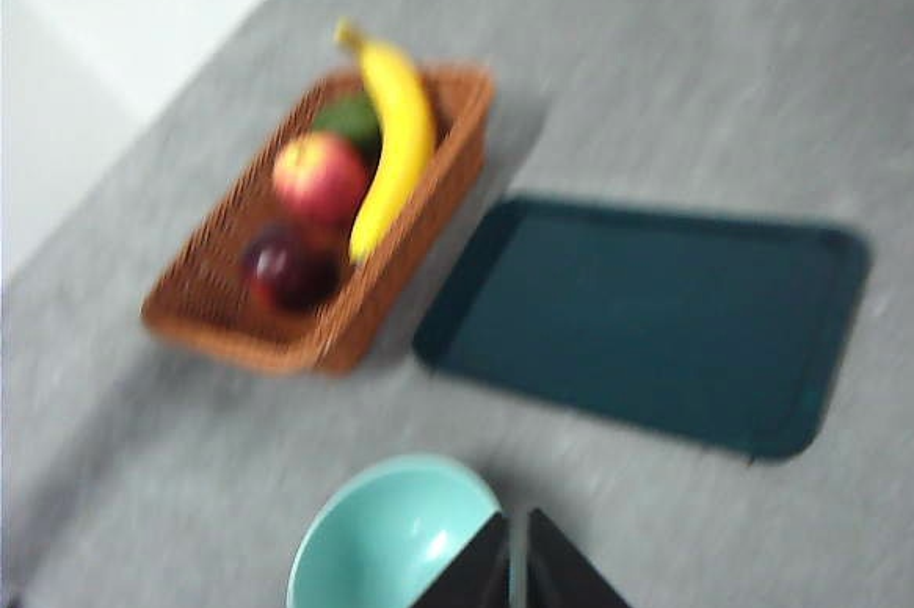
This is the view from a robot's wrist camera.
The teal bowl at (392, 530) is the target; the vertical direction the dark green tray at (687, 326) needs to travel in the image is down.
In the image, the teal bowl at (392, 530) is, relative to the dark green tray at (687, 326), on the left.
